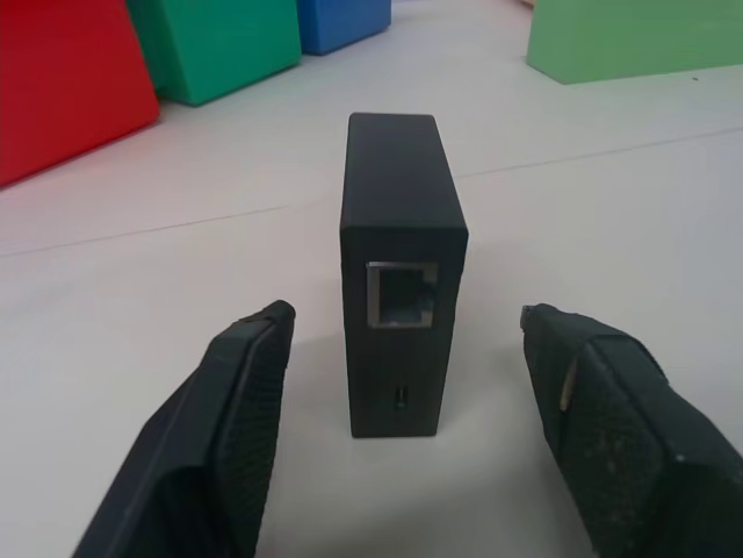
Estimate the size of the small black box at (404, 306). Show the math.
True size ≈ 7.8 cm
Endpoints: (404, 115), (404, 436)
Size in pixels = 436 - 115 = 321 px
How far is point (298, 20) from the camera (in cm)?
34.7
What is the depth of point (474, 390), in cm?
10.9
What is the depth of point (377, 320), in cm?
8.4
